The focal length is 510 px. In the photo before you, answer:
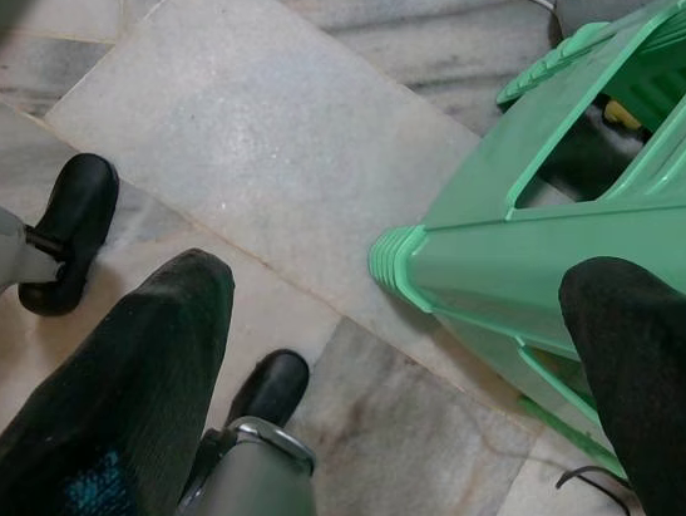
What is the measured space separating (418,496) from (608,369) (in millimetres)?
636

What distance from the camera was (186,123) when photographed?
63.5 centimetres

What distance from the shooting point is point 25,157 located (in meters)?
0.62

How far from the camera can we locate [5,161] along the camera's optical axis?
2.030ft

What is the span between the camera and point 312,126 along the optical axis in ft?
2.12

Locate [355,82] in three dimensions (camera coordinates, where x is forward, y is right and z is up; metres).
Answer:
(0.651, 0.016, 0.228)

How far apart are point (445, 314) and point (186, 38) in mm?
465

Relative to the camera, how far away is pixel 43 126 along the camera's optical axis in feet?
2.04

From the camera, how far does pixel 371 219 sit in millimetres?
652

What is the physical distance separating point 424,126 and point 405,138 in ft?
0.10

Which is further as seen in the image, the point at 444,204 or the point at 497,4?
the point at 497,4

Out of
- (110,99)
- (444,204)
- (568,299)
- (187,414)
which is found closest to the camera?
(187,414)

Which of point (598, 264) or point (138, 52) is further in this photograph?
point (138, 52)

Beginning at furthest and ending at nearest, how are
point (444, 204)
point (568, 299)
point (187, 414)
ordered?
point (444, 204)
point (568, 299)
point (187, 414)

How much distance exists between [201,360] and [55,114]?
65.7cm

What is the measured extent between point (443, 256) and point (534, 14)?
0.43m

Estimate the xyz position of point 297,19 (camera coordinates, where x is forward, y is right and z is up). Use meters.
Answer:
(0.644, -0.058, 0.307)

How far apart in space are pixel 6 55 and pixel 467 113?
575 millimetres

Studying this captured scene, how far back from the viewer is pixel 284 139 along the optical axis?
0.65 meters

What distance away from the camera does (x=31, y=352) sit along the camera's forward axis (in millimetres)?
625

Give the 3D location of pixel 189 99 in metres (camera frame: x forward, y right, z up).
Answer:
(0.634, -0.192, 0.198)

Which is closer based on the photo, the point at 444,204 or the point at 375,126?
the point at 444,204

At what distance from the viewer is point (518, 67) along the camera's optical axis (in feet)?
2.18
